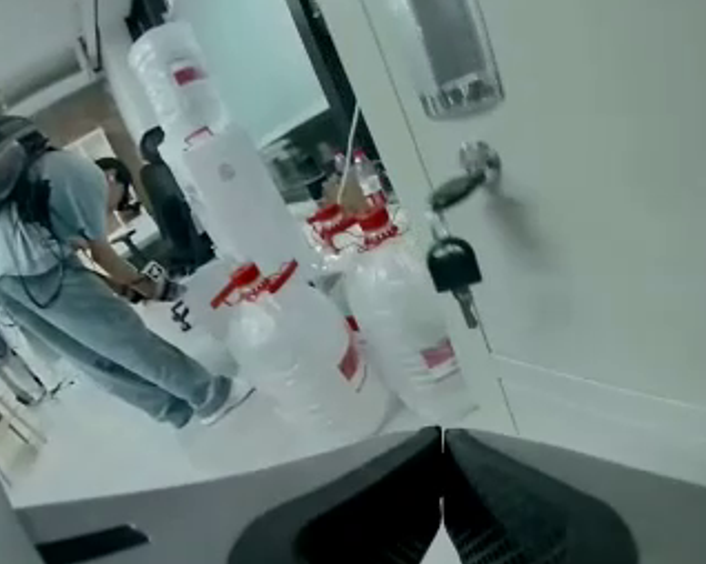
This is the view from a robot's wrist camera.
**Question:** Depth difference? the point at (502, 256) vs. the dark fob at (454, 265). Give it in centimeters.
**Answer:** 2.6 cm

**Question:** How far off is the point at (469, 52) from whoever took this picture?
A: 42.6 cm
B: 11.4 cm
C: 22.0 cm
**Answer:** B

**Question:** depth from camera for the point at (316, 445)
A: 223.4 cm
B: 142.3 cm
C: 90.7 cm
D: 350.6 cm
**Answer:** C

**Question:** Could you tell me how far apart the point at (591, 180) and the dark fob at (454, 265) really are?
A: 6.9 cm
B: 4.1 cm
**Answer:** A

